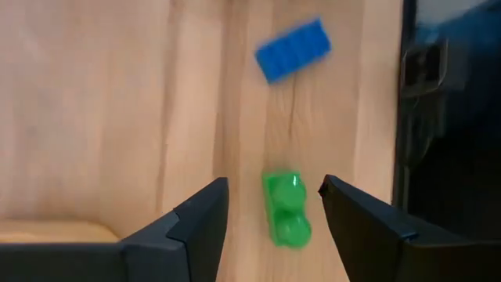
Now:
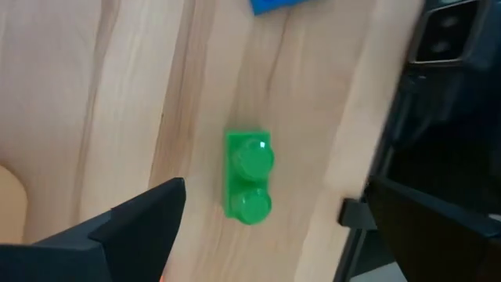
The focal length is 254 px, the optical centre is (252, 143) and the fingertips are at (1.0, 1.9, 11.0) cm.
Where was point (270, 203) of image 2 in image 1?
[310, 228]
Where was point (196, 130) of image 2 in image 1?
[239, 179]
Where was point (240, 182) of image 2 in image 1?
[282, 213]
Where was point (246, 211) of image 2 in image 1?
[292, 236]
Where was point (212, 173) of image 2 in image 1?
[258, 211]
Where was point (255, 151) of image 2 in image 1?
[290, 186]
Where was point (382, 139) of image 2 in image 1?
[396, 161]
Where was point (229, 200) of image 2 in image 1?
[276, 231]
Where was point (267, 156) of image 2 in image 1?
[300, 190]
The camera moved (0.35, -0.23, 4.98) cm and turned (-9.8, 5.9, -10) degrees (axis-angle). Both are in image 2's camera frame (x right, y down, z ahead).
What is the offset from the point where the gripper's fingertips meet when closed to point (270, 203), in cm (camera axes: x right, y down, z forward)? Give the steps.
Match in image 1: (310, 228)
Lens distortion: small
With the camera's turn undone = (310, 228) rotated by (9.8, -5.9, 10) degrees = (270, 187)
Shift in y = 187 − 203 = -16 px
Pixels from centre = 187 − 143 = 44 px
Depth = (focal length × move down − pixels from centre × move ahead) ÷ shift = (254 × (-0.23) − 44 × 4.98) ÷ (-16) = (-58.42 − 219.12) ÷ (-16) = -277.54 ÷ (-16) = 17.3 cm
Right of the camera = (x − centre x) × depth ÷ focal length = (270 − 252) × 17.3 ÷ 254 = 1.2 cm
Down from the camera = (y − centre y) × depth ÷ focal length = (203 − 143) × 17.3 ÷ 254 = 4.1 cm
From the fingertips = (right, down, depth) − fingertips = (1.2, 4.1, 17.3) − (1.0, 1.9, 11.0) = (0.2, 2.2, 6.3) cm
Would closing now pinch that exact spot? no
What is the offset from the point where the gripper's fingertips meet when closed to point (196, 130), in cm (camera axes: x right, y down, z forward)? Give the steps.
Match in image 1: (239, 179)
Lens distortion: small
With the camera's turn undone = (239, 179) rotated by (9.8, -5.9, 10) degrees = (211, 131)
Shift in x = 211 − 196 = 15 px
Pixels from centre = 211 − 252 = -41 px
Depth = (focal length × move right − pixels from centre × move ahead) ÷ shift = (254 × 0.35 − (-41) × 4.98) ÷ 15 = (88.9 − (-204.18)) ÷ 15 = 293.08 ÷ 15 = 19.5 cm
Right of the camera = (x − centre x) × depth ÷ focal length = (196 − 252) × 19.5 ÷ 254 = -4.3 cm
Down from the camera = (y − centre y) × depth ÷ focal length = (130 − 143) × 19.5 ÷ 254 = -1.0 cm
From the fingertips = (right, down, depth) − fingertips = (-4.3, -1.0, 19.5) − (1.0, 1.9, 11.0) = (-5.3, -2.9, 8.5) cm
Would closing now pinch that exact spot? no
